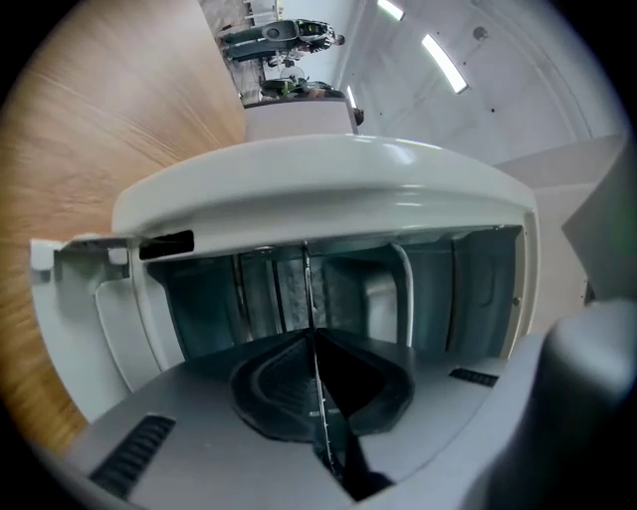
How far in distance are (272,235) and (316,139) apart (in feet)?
0.13

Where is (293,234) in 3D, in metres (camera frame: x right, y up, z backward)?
(-0.008, 0.008, -0.055)

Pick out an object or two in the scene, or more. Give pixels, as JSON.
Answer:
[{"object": "wire rack", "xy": [307, 295]}]

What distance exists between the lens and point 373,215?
0.184 ft

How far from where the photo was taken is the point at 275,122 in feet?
0.83

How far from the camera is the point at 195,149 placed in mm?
105

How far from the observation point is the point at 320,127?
262mm

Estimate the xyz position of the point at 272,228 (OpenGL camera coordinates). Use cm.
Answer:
(-1.6, 1.0, -5.4)

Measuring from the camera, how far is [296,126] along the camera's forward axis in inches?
10.13

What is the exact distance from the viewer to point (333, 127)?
0.27 metres

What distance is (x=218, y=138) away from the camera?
14.6 cm

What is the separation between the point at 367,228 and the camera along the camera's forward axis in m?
0.06
